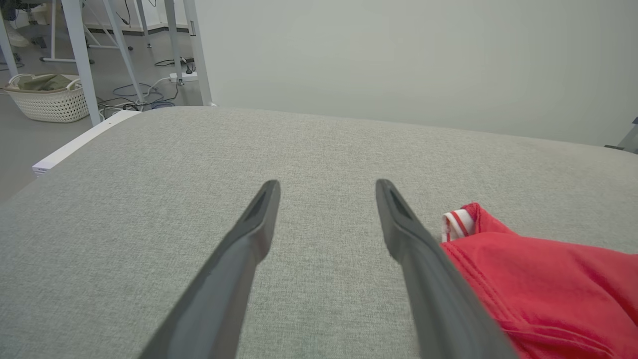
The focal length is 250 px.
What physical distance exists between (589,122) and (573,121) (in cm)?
4.6

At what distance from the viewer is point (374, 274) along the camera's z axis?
19.9cm

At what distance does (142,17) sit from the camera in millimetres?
2034

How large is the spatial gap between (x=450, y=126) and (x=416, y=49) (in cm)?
23.7

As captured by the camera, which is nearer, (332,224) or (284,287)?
(284,287)

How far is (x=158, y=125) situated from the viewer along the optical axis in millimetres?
372

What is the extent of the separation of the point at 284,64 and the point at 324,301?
1.939ft

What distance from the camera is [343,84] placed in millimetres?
639

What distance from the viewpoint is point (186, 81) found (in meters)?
1.502

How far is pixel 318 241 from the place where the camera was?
0.717 feet

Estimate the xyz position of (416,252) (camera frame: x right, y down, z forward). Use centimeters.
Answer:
(2.9, 2.4, 7.2)

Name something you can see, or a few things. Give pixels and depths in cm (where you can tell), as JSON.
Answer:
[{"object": "pale woven basket", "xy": [47, 102]}, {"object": "garment", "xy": [548, 289], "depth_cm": 16.6}]

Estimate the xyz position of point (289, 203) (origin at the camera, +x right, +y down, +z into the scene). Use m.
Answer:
(-0.030, 0.033, 0.251)

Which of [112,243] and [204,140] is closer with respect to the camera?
[112,243]

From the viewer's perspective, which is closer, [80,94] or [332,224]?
[332,224]

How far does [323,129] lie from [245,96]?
1.327 feet

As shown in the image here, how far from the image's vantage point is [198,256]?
20.0cm

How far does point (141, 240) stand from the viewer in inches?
8.17
